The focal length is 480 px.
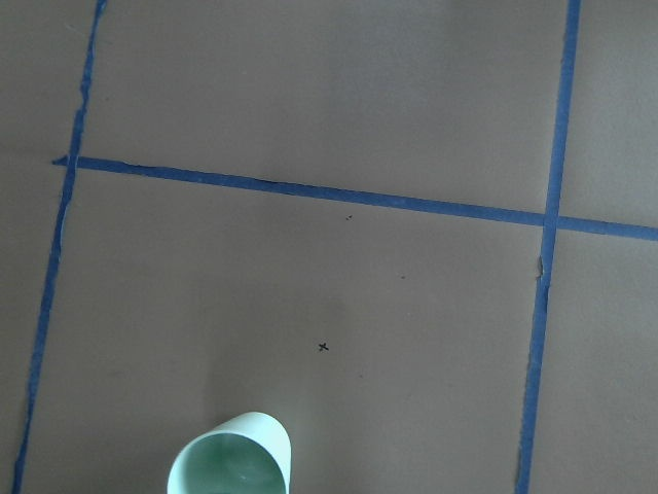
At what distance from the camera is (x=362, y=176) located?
1.285 ft

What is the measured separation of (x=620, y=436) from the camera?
36.3 centimetres

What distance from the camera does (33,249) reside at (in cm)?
40.4

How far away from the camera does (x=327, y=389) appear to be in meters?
0.380

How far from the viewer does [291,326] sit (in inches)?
15.17

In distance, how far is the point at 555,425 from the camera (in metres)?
0.367

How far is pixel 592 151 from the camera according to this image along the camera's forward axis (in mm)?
382

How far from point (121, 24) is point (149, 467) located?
37.6 centimetres

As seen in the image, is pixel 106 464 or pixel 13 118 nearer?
pixel 106 464

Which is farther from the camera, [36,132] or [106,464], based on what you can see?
[36,132]

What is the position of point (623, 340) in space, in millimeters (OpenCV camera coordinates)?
(228, 74, 369)

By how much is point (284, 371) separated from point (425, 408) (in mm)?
115

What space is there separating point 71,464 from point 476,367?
1.107 feet

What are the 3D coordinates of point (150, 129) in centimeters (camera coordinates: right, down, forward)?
(-15.4, -9.9, 40.6)

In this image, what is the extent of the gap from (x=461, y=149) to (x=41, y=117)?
36.1cm

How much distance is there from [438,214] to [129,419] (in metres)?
0.302

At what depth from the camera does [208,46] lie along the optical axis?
0.409m

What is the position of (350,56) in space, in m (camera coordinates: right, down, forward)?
(0.017, -0.159, 0.400)

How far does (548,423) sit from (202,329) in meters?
0.283

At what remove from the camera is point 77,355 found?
0.395 metres
